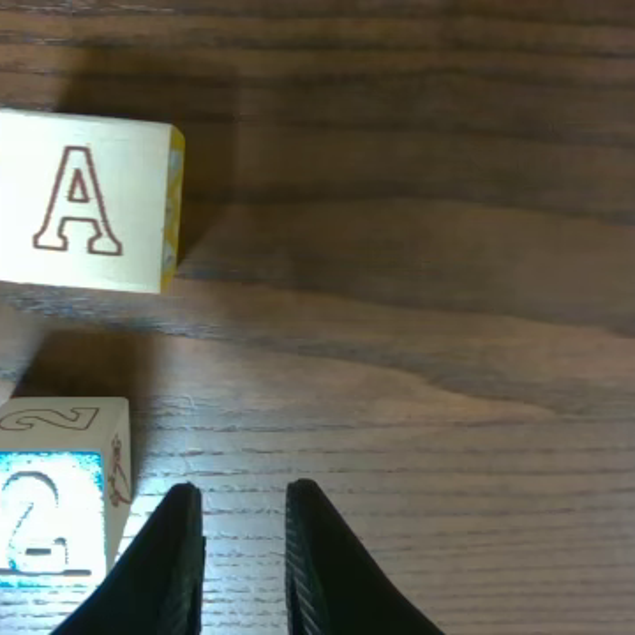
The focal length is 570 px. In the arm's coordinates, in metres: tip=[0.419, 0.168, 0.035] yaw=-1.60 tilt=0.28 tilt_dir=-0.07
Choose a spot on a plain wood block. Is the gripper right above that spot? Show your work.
Plain wood block: at (87, 186)
Spot straight below the gripper: (234, 432)
Offset right in the image ≈ -0.027 m
Offset up in the image ≈ 0.056 m
Image right, in the arm's axes = (cos(yaw), sin(yaw)) = (cos(-1.60), sin(-1.60)) = (-0.029, -1.000)
Image up, in the arm's axes = (-sin(yaw), cos(yaw)) = (1.000, -0.029)
Move = offset right × image right + offset up × image up = -0.027 × (-0.029, -1.000) + 0.056 × (1.000, -0.029) = (0.057, 0.025) m
Target = tip + move = (0.419, 0.168) + (0.057, 0.025) = (0.476, 0.193) m
Distance to move = √(0.057² + 0.025²) = 0.062 m
Lined up (within 0.02 m)? 0.062 ≥ 0.02, so no
